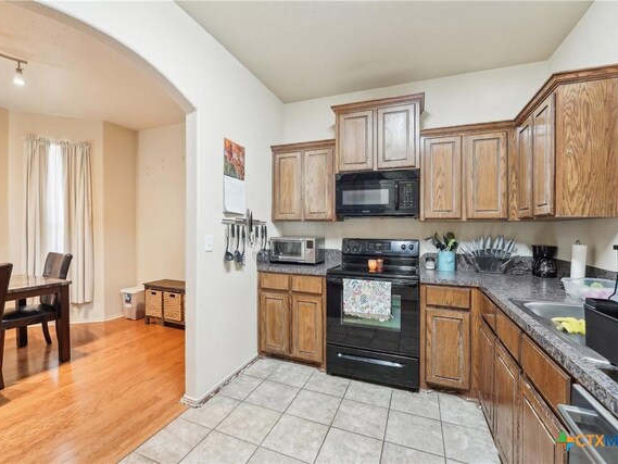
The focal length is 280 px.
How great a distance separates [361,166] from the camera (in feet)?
8.68

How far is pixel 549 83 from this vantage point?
5.47 feet

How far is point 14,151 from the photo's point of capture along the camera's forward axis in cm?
353

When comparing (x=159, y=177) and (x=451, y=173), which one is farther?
(x=159, y=177)

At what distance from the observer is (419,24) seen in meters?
2.11

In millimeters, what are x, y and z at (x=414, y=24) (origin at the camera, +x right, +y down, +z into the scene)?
(769, -1524, 2109)

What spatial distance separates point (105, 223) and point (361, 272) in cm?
367

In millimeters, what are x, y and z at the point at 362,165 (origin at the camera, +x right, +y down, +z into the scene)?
(487, -614, 2643)

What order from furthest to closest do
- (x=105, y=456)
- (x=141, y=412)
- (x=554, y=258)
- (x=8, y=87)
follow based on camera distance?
(x=8, y=87) → (x=554, y=258) → (x=141, y=412) → (x=105, y=456)

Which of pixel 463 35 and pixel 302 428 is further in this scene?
pixel 463 35

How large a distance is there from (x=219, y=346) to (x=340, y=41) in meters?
2.63

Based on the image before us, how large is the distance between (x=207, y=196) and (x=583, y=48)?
283cm

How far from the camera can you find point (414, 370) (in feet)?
7.41

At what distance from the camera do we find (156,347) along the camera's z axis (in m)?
3.03

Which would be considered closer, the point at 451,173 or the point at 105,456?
the point at 105,456

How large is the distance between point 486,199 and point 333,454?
2.20m

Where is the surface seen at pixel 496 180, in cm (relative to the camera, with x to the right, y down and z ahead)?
(155, -42, 240)

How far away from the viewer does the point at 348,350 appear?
8.02 feet

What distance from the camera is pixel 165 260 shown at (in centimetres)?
417

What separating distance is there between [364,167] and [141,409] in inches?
102

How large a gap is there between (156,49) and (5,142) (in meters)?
3.35

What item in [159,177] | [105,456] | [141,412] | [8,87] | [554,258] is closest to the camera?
[105,456]

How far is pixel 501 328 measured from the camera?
1.57m
